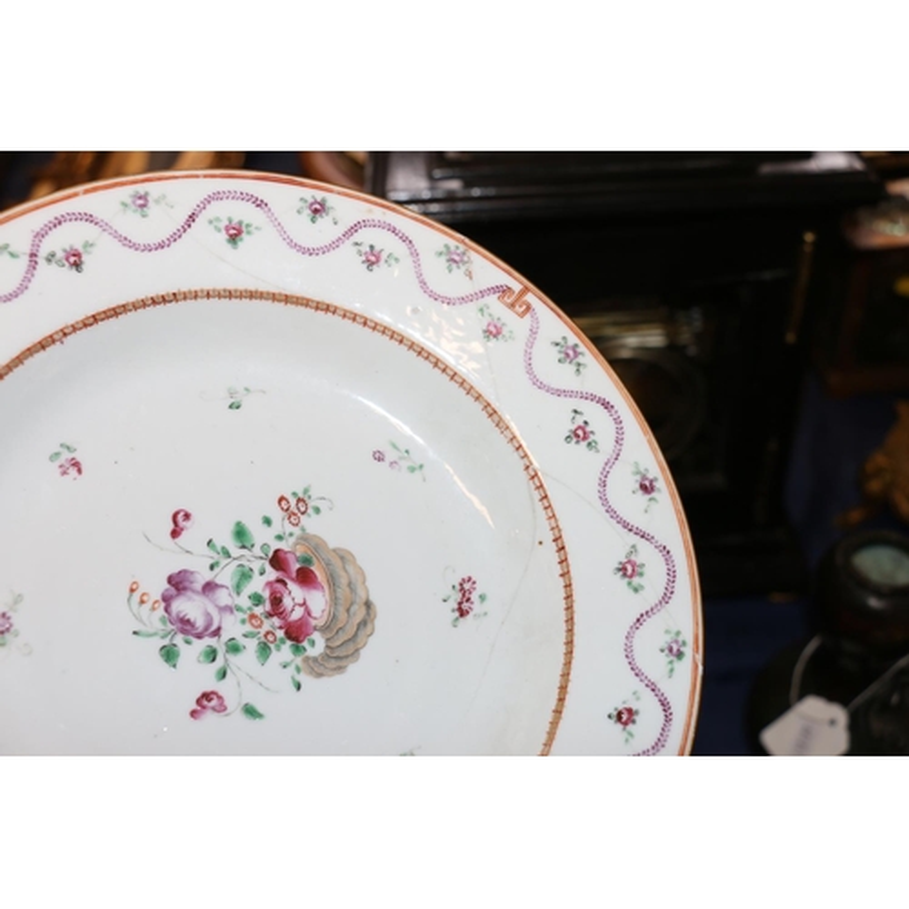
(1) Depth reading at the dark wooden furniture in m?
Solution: 0.797
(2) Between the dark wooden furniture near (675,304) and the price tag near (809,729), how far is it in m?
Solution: 0.227
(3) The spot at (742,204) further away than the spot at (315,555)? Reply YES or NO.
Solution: YES.
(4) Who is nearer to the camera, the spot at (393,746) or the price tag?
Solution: spot at (393,746)
